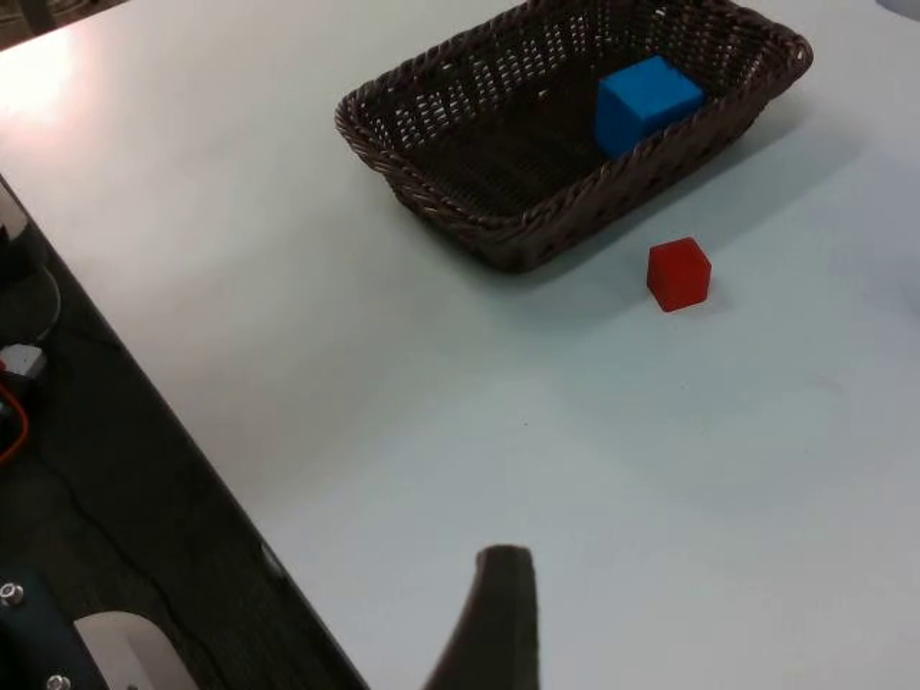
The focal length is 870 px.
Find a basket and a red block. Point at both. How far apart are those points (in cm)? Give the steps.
Basket: pixel (417, 187), depth ~ 53.0 cm
Red block: pixel (679, 275), depth ~ 51.7 cm
Gap across the image ~ 16.4 cm
Depth gap = 53.0 - 51.7 = 1.3 cm
Straight-line distance = sqrt(gap across the image**2 + depth gap**2) = sqrt(16.4**2 + 1.3**2) = 16.5 cm
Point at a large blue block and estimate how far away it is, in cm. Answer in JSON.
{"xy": [651, 101], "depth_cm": 56.9}
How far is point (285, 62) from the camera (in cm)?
76.4
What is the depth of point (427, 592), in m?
0.426
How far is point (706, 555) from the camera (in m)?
0.426
